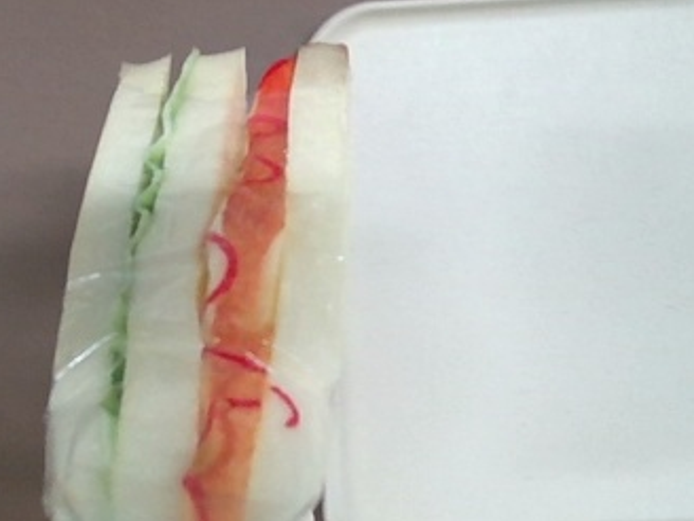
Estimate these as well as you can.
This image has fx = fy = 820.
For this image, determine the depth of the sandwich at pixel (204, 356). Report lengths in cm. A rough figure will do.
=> Close to 13 centimeters.
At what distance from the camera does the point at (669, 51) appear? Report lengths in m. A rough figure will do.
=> Somewhere near 0.38 meters.
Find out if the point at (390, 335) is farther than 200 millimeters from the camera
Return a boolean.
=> true
